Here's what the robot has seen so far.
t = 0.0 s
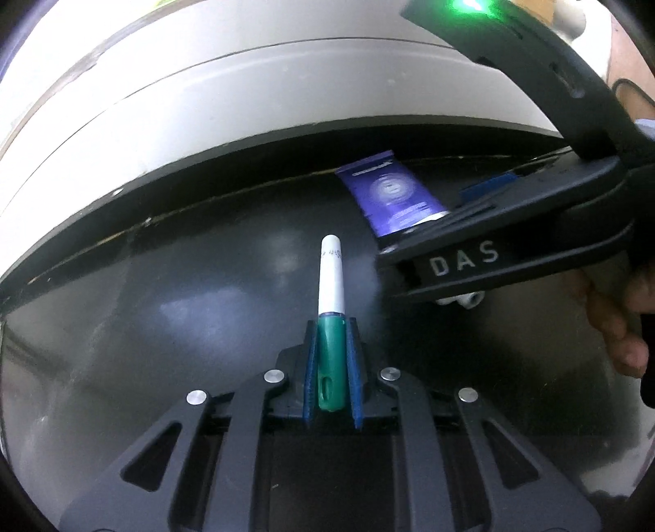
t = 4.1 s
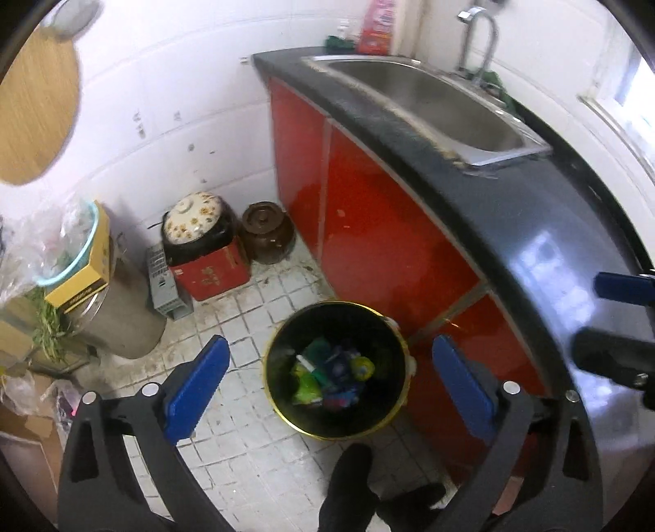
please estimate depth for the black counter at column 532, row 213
8.8 in
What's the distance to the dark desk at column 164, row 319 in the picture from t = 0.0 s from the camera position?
5.4 in
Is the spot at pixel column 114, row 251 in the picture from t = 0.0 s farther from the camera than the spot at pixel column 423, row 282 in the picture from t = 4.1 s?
no
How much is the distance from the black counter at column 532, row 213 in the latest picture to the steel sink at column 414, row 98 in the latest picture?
21.0 in
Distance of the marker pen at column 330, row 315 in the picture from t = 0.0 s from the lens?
4.5 in
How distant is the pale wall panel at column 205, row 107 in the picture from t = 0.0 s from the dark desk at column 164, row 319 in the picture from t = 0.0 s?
6.2 in
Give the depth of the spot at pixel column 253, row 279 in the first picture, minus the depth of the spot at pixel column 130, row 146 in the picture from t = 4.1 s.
-14.8 in
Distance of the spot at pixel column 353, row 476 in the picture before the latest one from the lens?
3.5 in
